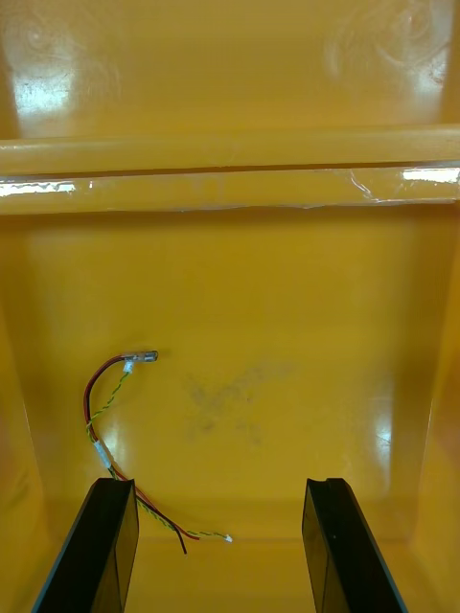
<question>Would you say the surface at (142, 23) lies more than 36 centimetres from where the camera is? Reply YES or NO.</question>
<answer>NO</answer>
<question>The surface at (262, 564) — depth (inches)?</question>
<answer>around 11.7 inches</answer>
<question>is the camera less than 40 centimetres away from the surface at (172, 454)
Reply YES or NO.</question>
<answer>YES</answer>
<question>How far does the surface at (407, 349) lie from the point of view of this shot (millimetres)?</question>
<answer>around 258 millimetres</answer>
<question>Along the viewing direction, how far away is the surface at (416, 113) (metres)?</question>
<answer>around 0.216 metres</answer>
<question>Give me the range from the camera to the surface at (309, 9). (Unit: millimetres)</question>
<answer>around 202 millimetres</answer>
